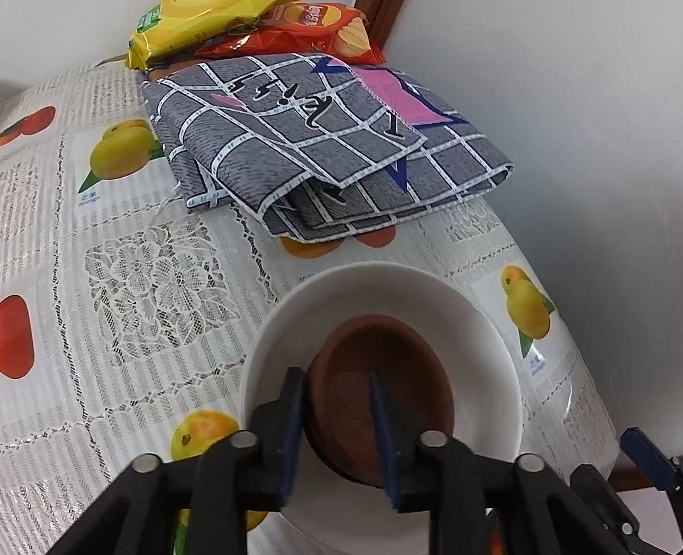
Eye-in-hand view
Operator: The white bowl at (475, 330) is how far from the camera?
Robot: Somewhere near 5.7 inches.
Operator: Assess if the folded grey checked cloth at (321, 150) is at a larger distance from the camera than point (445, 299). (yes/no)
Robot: Yes.
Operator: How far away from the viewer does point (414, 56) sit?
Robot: Point (414, 56) sits about 16.5 inches away.
